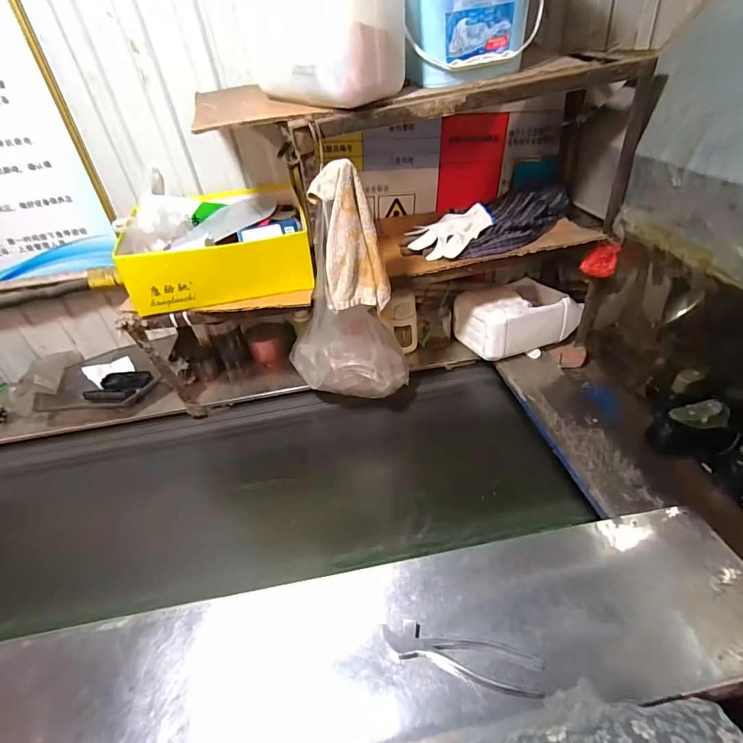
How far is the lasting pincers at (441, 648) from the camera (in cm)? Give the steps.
Edges: (383, 624), (542, 670)
Real size ≈ 20.6 cm
Size in the image = √((542 − 383)² + (670 − 624)²) = 166 px
Focal length ≈ 440 px
Distance = focal length × real size / size in the image = 440 × 20.6 / 166 = 54.6 cm
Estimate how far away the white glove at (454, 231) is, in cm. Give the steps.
Edges: (406, 250), (487, 210)
Real size ≈ 18.5 cm
Size in the image = √((487 − 406)² + (250 − 210)²) = 90 px
Distance = focal length × real size / size in the image = 440 × 18.5 / 90 = 90.4 cm
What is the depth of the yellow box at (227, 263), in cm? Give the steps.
Edges: (114, 266), (307, 233)
Real size ≈ 39.2 cm
Size in the image = √((307 − 114)² + (266 − 233)²) = 196 px
Distance = focal length × real size / size in the image = 440 × 39.2 / 196 = 88.0 cm
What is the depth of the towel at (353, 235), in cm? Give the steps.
Edges: (334, 160), (361, 305)
Real size ≈ 24.1 cm
Size in the image = √((361 − 334)² + (305 − 160)²) = 147 px
Distance = focal length × real size / size in the image = 440 × 24.1 / 147 = 72.1 cm
